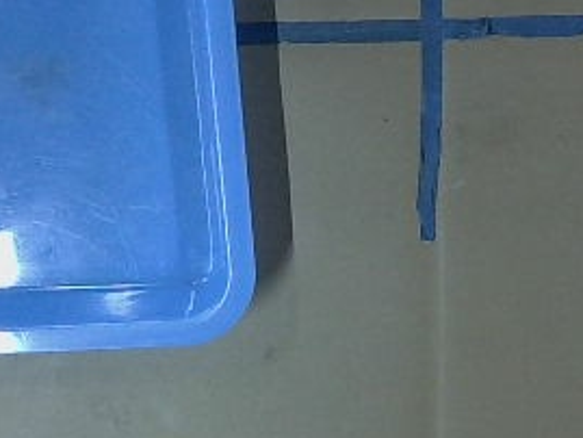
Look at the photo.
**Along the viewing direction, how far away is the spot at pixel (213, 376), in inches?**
around 20.5 inches

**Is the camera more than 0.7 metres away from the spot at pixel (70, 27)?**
no

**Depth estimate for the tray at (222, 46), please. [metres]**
around 0.451 metres

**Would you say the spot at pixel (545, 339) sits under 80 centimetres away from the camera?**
yes

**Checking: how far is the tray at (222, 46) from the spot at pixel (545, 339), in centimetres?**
around 21.3 centimetres

